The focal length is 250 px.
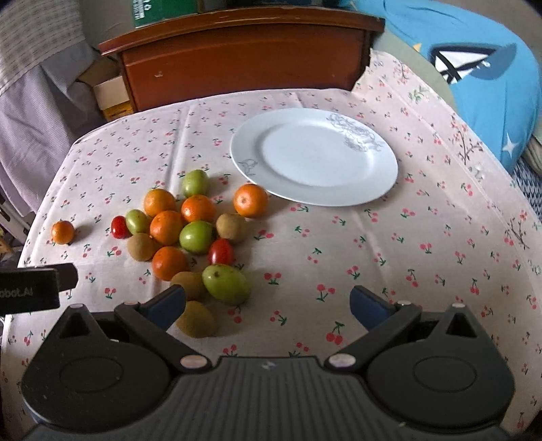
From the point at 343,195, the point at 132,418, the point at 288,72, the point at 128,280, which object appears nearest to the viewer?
the point at 132,418

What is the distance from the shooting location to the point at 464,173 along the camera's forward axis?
0.751 ft

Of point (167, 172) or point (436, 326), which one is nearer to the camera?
point (436, 326)

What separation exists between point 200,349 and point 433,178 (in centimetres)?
33.0

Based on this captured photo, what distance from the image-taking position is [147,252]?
8.19 inches

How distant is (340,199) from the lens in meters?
0.241

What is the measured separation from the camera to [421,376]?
0.147ft

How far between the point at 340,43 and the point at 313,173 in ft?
0.938

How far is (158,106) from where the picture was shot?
40.7 centimetres

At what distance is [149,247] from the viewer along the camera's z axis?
0.209m

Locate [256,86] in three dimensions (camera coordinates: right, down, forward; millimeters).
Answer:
(-21, -260, 410)

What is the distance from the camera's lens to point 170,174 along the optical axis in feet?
0.966

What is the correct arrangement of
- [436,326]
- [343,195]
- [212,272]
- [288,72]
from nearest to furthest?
[436,326] < [212,272] < [343,195] < [288,72]

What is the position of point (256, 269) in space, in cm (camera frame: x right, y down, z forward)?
(-1.0, 3.4, 21.1)

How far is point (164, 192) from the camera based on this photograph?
234mm

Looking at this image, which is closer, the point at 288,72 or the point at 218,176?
the point at 218,176

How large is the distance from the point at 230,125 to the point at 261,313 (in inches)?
11.06

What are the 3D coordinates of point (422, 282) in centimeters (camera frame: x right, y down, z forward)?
(13.9, 4.8, 19.3)

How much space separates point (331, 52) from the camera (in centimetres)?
36.1

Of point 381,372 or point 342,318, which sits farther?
point 342,318

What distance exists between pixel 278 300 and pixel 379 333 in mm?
132

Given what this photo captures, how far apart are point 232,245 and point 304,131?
0.199 metres

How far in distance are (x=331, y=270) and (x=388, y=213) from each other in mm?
96
